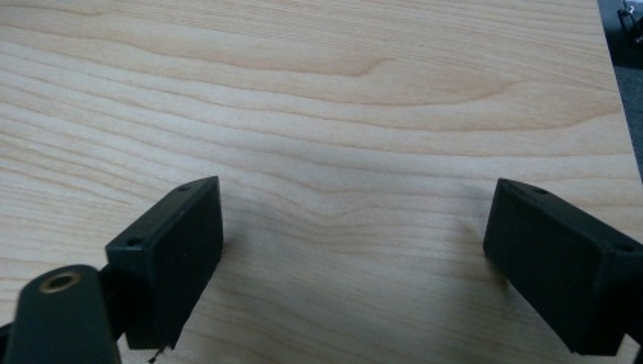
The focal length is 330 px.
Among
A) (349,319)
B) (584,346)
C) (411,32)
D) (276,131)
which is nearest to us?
(584,346)

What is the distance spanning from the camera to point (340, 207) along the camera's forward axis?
10.9 cm

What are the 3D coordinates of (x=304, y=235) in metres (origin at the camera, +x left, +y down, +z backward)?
(0.005, 0.017, -0.104)

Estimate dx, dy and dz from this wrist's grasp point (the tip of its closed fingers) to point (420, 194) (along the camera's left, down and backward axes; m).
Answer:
(-0.025, -0.002, 0.002)

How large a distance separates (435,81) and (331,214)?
0.238ft

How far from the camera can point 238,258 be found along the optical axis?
0.332 feet

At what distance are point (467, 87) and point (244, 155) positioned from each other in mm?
92

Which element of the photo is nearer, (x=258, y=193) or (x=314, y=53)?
(x=258, y=193)

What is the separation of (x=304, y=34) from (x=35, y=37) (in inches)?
4.75

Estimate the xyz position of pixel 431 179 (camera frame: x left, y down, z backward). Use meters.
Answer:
(-0.038, -0.001, -0.113)

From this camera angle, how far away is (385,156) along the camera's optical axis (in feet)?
0.385

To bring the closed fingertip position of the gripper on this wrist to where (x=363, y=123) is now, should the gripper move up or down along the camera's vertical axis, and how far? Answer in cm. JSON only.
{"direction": "up", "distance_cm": 2.8}

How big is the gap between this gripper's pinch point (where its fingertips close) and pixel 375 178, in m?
0.013

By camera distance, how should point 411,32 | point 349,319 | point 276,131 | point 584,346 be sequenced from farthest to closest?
point 411,32
point 276,131
point 349,319
point 584,346

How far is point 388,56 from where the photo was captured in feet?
0.460

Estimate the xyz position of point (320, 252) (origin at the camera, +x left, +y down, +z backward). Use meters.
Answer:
(0.000, 0.022, -0.102)

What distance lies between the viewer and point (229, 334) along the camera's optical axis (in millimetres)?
91

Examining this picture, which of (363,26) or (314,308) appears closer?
(314,308)

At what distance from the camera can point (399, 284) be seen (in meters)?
0.097

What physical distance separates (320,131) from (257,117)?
25mm

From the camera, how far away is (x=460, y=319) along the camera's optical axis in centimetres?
9.3

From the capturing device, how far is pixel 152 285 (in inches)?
2.38

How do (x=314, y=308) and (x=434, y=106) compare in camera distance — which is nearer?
(x=314, y=308)

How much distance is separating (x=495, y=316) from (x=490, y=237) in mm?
22

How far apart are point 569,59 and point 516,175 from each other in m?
0.067

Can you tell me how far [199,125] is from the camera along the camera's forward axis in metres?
0.124

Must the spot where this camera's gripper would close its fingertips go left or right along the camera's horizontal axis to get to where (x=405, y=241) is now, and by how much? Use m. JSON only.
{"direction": "right", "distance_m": 0.018}
